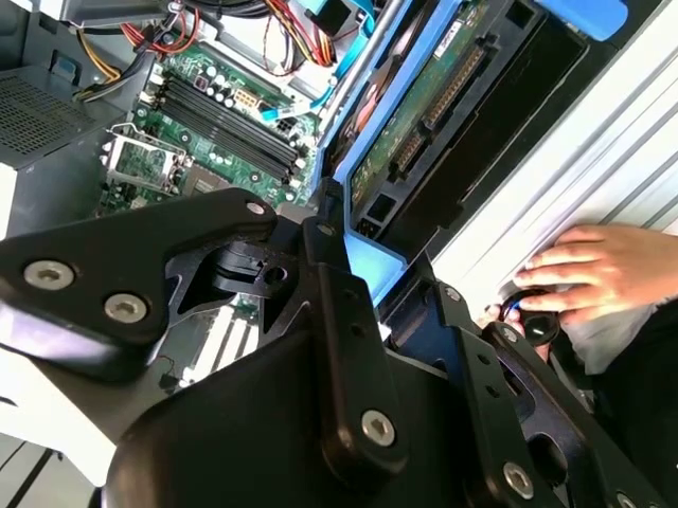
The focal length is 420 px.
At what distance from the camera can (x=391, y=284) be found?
0.451ft

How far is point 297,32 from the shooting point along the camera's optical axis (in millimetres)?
297

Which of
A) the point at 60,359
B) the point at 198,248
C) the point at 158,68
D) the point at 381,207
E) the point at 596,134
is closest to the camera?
the point at 60,359

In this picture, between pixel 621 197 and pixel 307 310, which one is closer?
pixel 307 310

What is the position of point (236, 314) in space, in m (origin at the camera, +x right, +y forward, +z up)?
(-0.121, 0.502, -0.076)

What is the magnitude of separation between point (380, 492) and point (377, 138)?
0.406ft

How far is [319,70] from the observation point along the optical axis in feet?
1.217

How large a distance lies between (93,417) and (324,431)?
3.4 centimetres

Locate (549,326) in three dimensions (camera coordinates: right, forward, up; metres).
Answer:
(0.232, 0.457, -0.082)

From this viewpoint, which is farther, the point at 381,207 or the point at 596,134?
the point at 596,134

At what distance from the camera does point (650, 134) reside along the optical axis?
0.392m

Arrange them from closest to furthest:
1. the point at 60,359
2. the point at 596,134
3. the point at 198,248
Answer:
the point at 60,359 → the point at 198,248 → the point at 596,134

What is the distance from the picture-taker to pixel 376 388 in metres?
0.071

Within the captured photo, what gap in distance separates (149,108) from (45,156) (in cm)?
11.1

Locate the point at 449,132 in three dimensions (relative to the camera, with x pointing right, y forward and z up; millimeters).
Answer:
(34, 125, 36)

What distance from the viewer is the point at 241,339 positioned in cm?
48.0

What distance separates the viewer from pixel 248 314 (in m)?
0.510

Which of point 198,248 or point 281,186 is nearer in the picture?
point 198,248

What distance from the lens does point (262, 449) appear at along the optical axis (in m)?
0.060

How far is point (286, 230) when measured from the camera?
0.116 metres

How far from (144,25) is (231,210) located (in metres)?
0.301

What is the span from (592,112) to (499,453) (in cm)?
41.1

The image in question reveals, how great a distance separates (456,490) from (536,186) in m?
0.415
